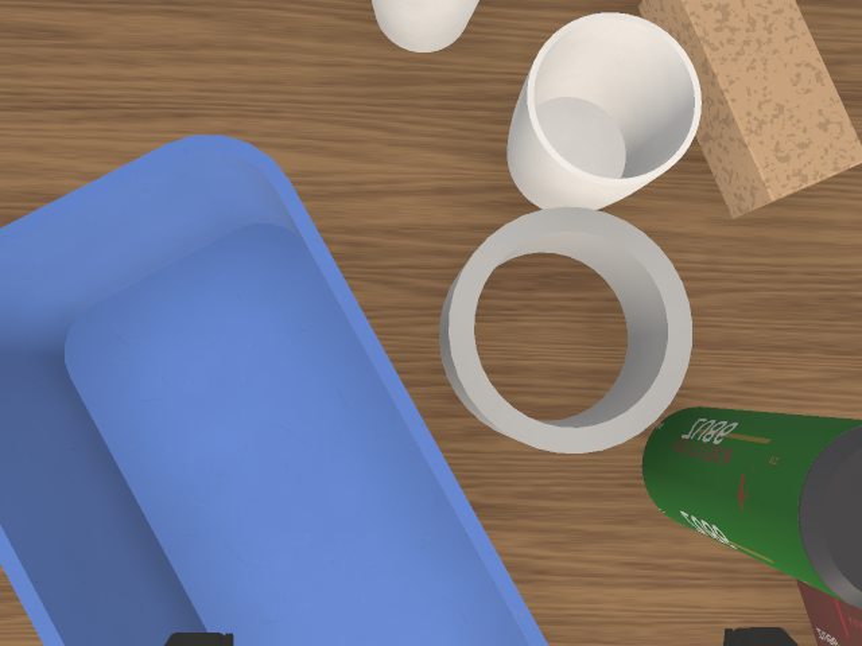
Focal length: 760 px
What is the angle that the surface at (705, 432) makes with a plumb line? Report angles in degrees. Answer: roughly 0°
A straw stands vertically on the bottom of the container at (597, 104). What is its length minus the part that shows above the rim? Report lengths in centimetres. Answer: roughly 7 cm
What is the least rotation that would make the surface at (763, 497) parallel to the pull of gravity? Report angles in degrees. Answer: roughly 0°
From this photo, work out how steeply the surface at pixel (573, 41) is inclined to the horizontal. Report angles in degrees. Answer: roughly 89°
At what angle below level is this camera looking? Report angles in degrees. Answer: roughly 84°
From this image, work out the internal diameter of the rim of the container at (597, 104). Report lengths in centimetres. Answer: roughly 6 cm
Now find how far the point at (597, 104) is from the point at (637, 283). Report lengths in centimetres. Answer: roughly 9 cm
